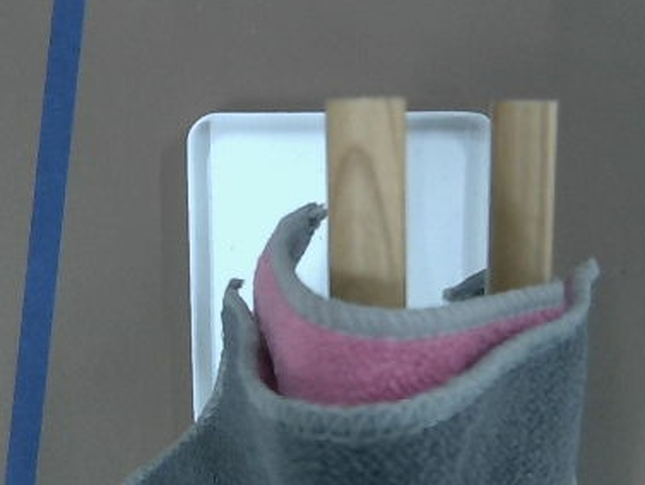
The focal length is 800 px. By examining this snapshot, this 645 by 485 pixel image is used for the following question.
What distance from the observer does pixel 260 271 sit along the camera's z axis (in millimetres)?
145

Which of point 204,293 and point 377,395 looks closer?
point 377,395

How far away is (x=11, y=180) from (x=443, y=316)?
18.6 cm

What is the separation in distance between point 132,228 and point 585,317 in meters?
0.178

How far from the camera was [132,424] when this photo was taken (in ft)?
0.907

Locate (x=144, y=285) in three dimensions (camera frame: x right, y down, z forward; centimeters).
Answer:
(-6.1, 1.5, 27.1)

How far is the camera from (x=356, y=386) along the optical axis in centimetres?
12.0

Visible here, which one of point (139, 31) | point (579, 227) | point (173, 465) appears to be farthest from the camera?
point (579, 227)

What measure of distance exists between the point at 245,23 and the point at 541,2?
0.104m

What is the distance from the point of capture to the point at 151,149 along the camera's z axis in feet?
0.870

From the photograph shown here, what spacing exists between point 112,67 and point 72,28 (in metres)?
0.017

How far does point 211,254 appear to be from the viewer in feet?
0.890

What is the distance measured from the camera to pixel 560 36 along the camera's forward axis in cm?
28.0

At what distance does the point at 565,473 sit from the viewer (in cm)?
12.7

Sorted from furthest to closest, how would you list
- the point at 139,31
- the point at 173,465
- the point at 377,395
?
the point at 139,31 > the point at 173,465 > the point at 377,395

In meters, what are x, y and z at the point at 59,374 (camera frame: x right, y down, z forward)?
(-0.089, 0.045, 0.271)

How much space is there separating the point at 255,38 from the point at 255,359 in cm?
15.7

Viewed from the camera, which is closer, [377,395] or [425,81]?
[377,395]

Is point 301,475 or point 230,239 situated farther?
point 230,239

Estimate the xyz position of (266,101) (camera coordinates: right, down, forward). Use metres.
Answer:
(-0.019, -0.048, 0.269)

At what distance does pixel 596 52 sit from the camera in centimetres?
28.3

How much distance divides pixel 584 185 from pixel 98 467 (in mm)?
198

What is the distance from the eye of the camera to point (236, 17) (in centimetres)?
26.4
